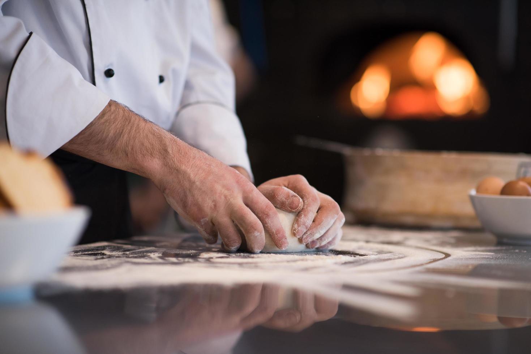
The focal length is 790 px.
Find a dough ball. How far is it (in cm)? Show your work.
Pixel: (288, 234)
Edge pixels: (272, 252), (296, 212)
Size in the image = √((296 - 272)² + (252 - 212)²) = 47 px
Real size ≈ 5.8 cm
Depth = focal length · real size / size in the image = 790 · 5.8 / 47 = 97.5 cm
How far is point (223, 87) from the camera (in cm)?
132.0
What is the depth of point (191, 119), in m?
1.252
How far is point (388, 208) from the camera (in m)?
1.415
